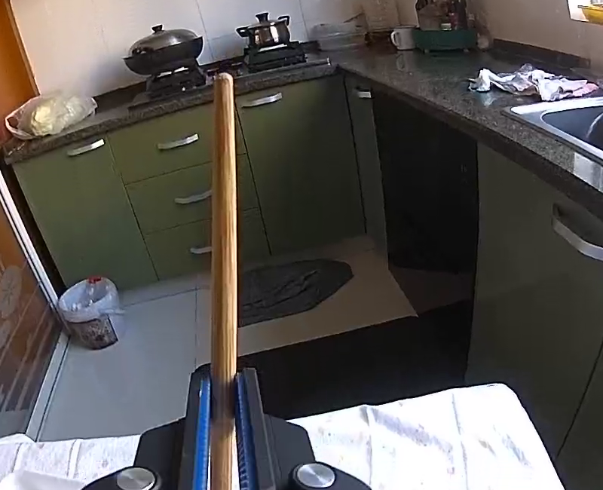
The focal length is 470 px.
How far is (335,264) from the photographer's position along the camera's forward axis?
1923 mm

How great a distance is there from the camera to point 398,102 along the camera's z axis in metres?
1.165

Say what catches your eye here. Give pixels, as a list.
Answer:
- chopstick [223,247]

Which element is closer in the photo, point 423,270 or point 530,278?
point 530,278

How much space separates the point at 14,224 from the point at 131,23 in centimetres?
104.8

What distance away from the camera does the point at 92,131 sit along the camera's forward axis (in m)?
1.518

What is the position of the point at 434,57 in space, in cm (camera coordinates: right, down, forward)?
(46.2, -61.8, 142.1)

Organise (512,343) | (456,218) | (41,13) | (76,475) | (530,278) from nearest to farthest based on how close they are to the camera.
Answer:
(76,475) → (530,278) → (512,343) → (456,218) → (41,13)

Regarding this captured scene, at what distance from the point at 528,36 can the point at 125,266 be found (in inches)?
68.78

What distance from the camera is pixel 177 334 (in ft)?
5.545

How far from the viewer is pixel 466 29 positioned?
1469 millimetres

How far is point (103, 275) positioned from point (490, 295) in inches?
59.34

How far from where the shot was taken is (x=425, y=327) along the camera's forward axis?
1.444 meters

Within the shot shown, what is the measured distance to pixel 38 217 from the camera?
1.615 meters

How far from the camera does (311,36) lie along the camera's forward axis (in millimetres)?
2035

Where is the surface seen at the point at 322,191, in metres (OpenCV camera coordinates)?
(0.084, -0.210, 1.819)

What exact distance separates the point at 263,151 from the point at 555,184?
1223mm

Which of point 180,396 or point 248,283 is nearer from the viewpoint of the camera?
point 180,396
